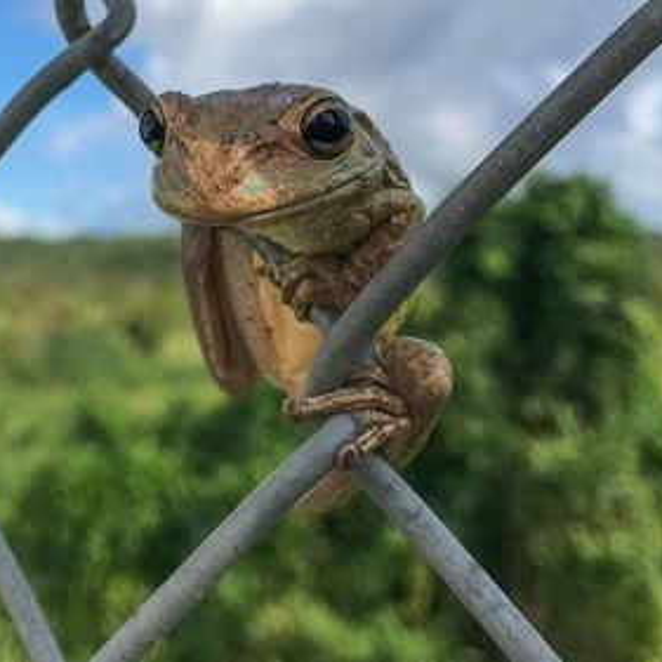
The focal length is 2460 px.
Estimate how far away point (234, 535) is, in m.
0.278
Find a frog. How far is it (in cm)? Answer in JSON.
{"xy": [314, 267], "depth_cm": 27.7}
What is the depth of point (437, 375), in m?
0.271
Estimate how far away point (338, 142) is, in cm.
26.2
